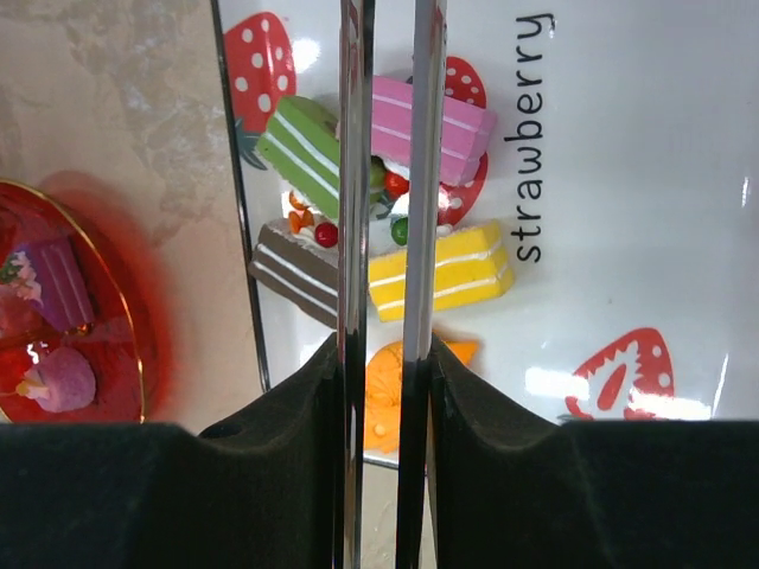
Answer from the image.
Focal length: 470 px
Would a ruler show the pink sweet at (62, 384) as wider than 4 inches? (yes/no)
no
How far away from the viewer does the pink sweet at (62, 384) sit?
15.0 inches
